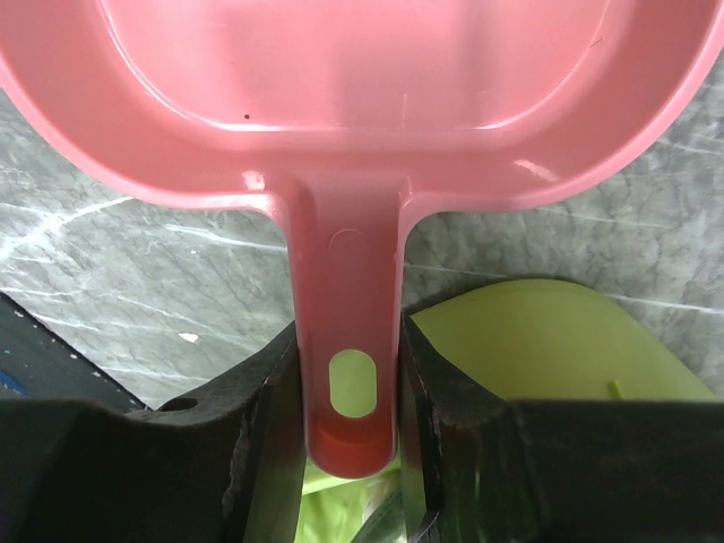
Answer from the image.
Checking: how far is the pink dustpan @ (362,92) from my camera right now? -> 0.113 m.
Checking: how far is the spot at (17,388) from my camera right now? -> 0.279 m.
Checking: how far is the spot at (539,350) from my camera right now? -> 0.147 m.
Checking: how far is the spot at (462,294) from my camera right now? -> 0.203 m.
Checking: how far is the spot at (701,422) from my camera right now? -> 0.032 m.
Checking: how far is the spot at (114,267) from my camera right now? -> 0.198 m.
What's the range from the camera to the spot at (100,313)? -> 0.224 m.
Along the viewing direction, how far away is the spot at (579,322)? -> 0.159 m.
